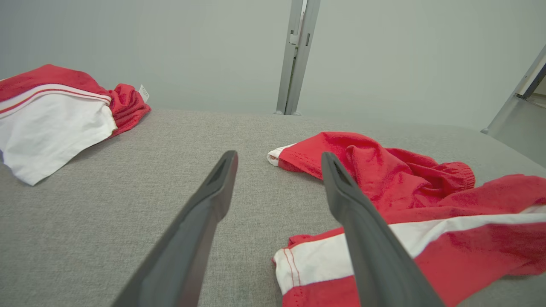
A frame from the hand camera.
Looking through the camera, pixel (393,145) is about 37.8 centimetres away.
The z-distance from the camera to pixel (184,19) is 56.2 centimetres.
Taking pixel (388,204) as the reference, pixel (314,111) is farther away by 56.1 centimetres.
